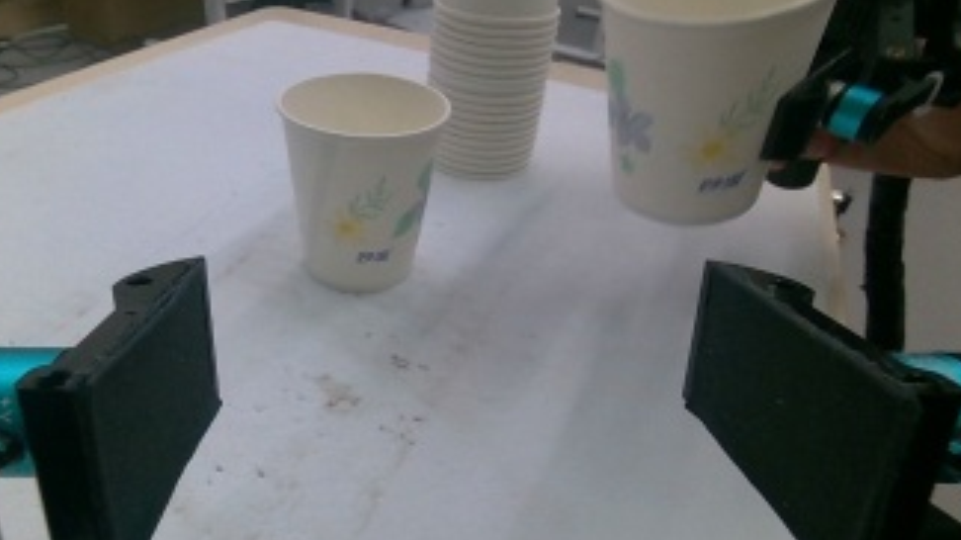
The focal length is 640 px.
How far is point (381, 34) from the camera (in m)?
0.640
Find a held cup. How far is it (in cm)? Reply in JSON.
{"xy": [716, 75], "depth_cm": 18.7}
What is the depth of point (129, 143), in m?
0.405
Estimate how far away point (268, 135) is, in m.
0.430
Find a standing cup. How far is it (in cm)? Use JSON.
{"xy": [363, 170], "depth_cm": 25.1}
